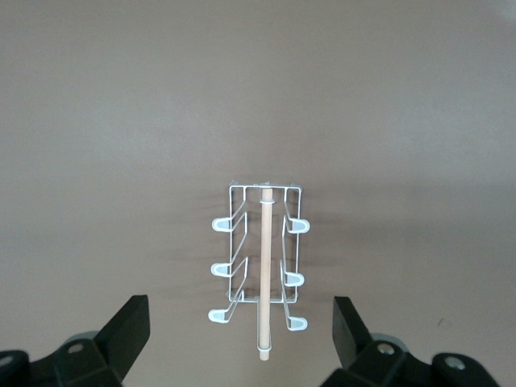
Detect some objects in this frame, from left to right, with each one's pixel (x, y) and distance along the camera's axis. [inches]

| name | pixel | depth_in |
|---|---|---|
| white wire rack | [235, 225] | 19.5 |
| wooden dowel | [267, 198] | 16.3 |

